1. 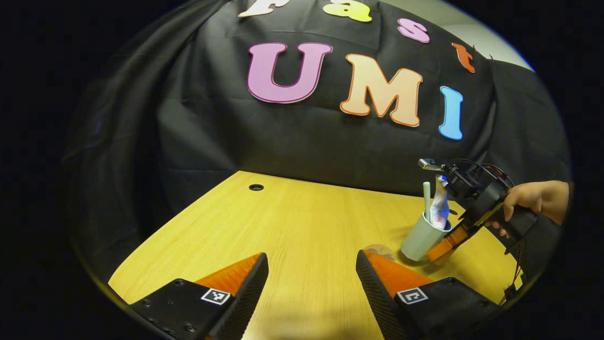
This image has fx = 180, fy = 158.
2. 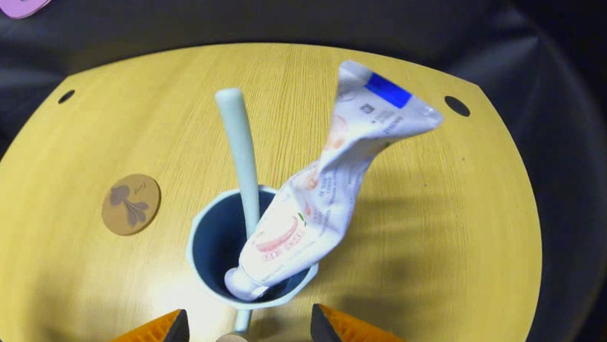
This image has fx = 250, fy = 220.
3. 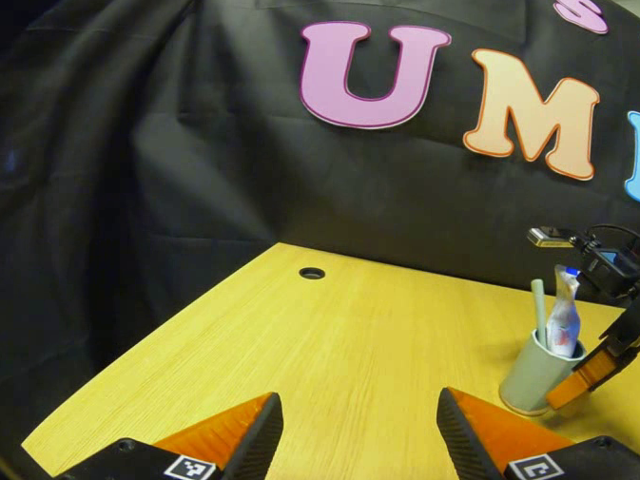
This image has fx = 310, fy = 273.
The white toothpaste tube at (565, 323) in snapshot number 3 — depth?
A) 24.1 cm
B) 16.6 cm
A)
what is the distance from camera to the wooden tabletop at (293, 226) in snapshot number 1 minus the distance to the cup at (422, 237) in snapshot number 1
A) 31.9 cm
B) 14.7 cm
B)
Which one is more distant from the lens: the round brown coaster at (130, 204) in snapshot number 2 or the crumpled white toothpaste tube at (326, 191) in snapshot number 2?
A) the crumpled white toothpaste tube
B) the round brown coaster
B)
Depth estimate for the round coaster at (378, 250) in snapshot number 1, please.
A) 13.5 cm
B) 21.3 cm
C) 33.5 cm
C)
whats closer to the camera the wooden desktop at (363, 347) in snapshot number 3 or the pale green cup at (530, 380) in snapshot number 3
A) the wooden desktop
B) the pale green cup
B)
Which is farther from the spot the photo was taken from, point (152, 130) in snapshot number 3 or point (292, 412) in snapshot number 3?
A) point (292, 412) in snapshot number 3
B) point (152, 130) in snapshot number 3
B)
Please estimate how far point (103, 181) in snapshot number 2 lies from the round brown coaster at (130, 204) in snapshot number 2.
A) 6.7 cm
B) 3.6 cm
A)
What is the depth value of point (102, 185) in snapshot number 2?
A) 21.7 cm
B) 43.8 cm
A)
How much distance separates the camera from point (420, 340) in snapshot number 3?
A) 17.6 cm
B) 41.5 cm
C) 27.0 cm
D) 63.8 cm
B)
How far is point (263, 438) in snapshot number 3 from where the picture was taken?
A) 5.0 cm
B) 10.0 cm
B)
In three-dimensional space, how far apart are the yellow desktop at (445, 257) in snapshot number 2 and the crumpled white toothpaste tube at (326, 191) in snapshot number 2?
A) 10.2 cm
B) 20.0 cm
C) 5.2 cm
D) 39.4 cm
B)
